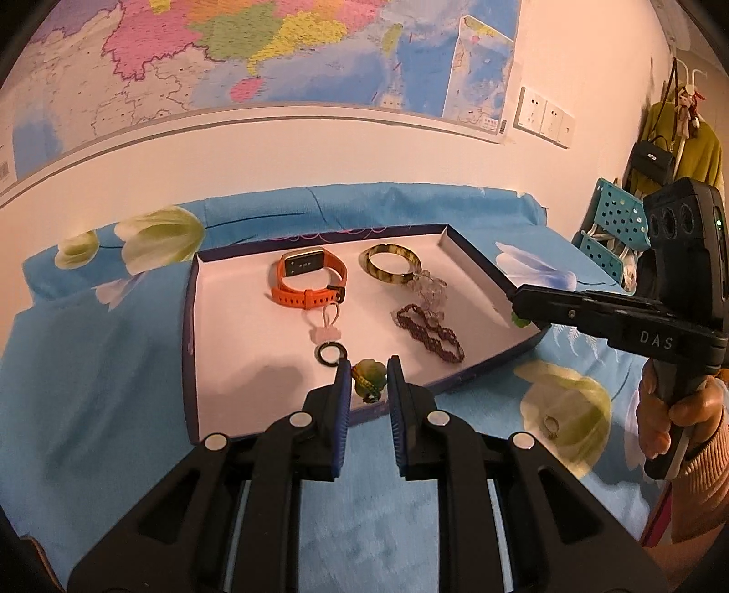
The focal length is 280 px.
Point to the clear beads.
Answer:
(428, 292)

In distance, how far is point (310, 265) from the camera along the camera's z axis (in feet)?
0.885

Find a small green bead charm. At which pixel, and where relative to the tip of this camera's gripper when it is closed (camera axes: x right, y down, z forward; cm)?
(370, 374), offset (0.2, 0.0, -1.3)

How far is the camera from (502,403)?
0.193m

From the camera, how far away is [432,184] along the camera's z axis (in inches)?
16.60

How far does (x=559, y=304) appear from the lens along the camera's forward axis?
0.446ft

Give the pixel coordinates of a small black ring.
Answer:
(331, 354)

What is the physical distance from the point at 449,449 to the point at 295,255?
0.737ft

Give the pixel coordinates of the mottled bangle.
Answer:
(392,269)

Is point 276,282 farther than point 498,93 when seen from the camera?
No

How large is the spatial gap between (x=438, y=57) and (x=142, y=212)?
0.442 meters

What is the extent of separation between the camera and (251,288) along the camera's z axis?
0.248 m

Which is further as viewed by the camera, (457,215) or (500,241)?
(457,215)

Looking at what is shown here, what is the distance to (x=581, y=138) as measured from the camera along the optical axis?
49.7 cm

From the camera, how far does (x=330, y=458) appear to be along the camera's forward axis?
0.225 feet

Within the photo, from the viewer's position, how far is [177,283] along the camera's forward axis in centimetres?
23.3

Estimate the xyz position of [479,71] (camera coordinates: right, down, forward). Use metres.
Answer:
(0.176, -0.350, 0.310)

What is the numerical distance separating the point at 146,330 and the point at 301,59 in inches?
12.74

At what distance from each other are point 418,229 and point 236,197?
0.745 ft

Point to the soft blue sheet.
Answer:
[91, 388]

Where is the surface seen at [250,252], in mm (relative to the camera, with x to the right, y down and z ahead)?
(-115, -42, 259)

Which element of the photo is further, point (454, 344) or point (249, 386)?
point (454, 344)

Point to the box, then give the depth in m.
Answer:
[189, 319], 0.181 m
